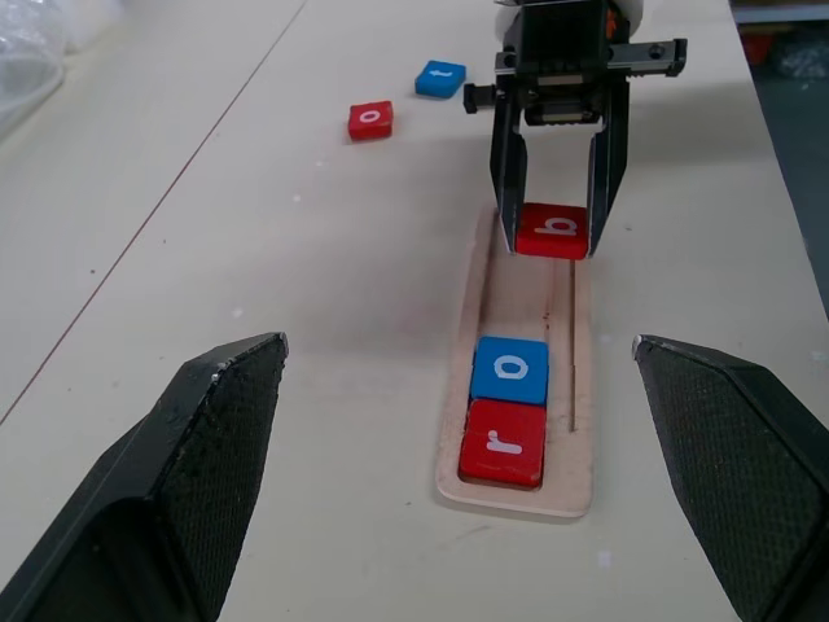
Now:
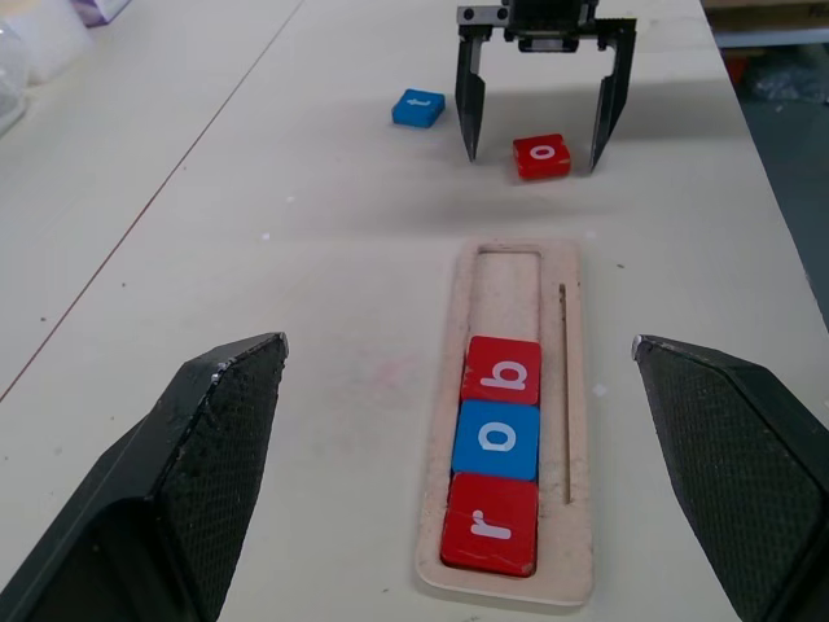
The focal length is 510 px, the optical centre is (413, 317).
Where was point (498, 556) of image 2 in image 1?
[510, 467]
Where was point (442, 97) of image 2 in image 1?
[464, 69]
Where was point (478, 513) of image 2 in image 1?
[493, 433]
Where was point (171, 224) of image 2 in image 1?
[207, 186]
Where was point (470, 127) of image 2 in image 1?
moved
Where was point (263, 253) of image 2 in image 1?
[294, 212]
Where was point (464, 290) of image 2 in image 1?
[481, 247]
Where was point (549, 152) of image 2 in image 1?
hidden
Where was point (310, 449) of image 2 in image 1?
[340, 383]
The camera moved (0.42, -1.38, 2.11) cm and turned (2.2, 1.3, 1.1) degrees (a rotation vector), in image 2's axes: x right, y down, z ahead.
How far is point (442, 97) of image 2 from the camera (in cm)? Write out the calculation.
In image 1: (464, 69)
Lens distortion: small
Corrected for the turn = (464, 69) rotated by (-2.2, -1.3, -1.1) degrees = (447, 92)
Shift in x = 447 − 442 = 5 px, too small to triangulate
Estimated depth ≈ 35.0 cm
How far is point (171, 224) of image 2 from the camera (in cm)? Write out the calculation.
In image 1: (207, 186)
Lens distortion: small
Corrected for the turn = (207, 186) rotated by (-2.2, -1.3, -1.1) degrees = (193, 210)
Shift in x = 193 − 171 = 22 px
Pixels from centre = 193 − 413 = -220 px
Depth = (focal length × move right − pixels from centre × move ahead) ÷ shift = (510 × 0.42 − (-220) × 2.11) ÷ 22 = (214.2 − (-464.2)) ÷ 22 = 678.4 ÷ 22 = 30.8 cm
